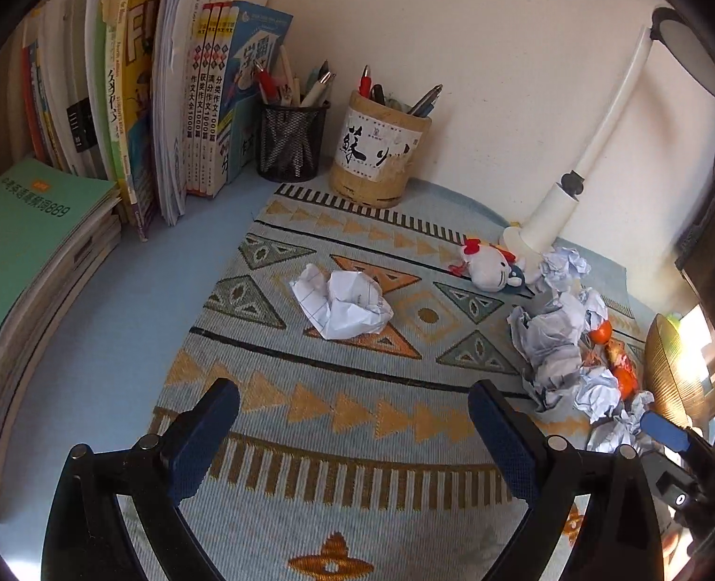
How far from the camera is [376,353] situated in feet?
0.659

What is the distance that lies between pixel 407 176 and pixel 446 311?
6.69 inches

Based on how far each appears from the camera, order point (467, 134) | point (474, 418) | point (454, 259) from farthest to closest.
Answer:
point (467, 134)
point (454, 259)
point (474, 418)

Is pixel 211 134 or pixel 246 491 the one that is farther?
pixel 211 134

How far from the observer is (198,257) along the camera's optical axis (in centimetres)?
21.6

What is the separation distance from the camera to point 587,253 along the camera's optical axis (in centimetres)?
42.5

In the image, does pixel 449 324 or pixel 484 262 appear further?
pixel 484 262

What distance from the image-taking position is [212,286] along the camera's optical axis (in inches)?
7.87

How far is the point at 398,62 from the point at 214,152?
0.809 feet

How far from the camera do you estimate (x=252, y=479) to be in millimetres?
123

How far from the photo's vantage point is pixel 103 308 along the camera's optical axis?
15.6 centimetres

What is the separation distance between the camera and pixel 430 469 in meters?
0.151

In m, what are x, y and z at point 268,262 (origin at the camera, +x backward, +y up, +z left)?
(-0.233, 0.024, 0.074)

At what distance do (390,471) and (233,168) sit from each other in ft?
1.112

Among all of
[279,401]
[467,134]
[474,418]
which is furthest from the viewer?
[467,134]

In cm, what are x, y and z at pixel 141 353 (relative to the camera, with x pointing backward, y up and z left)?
(-14.7, -4.1, 14.2)

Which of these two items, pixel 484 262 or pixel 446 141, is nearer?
pixel 484 262

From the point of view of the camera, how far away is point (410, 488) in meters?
0.140

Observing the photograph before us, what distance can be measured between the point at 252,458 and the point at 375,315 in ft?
0.362

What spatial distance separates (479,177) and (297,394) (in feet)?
1.254

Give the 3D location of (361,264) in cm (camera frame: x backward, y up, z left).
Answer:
(-26.1, 2.4, -0.4)

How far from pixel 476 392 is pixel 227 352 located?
0.486ft

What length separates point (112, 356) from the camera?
0.138m
